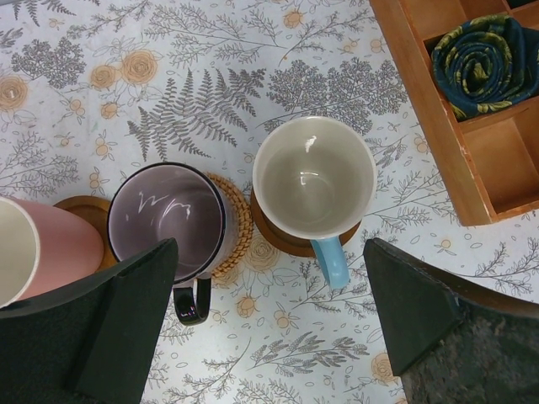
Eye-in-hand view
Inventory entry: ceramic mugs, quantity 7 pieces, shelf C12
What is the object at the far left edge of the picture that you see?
A pink cup
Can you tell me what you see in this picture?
Three cups on coasters stand on a table covered with a botanical print, near a wooden compartment box holding a rolled patterned cloth.
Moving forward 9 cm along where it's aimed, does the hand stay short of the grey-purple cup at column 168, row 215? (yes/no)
Yes.
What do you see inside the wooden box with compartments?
A rolled blue-green patterned cloth
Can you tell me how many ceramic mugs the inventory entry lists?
The entry lists 7 pieces.
